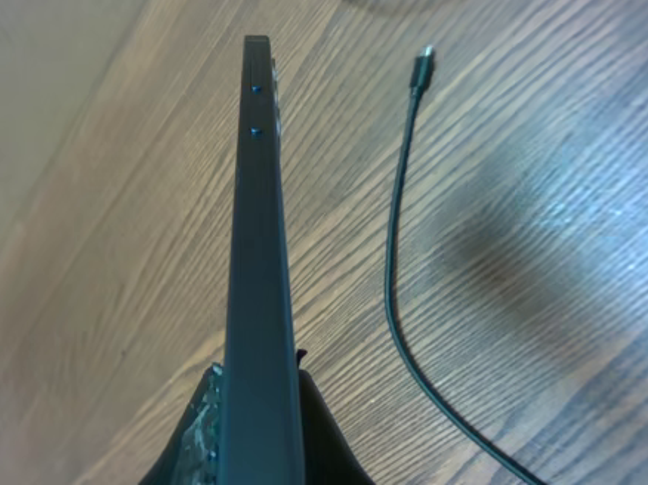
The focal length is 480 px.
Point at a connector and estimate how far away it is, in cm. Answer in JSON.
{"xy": [423, 65], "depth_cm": 30.5}
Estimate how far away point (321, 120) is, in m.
0.359
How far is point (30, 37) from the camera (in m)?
0.529
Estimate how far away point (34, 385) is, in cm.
58.3
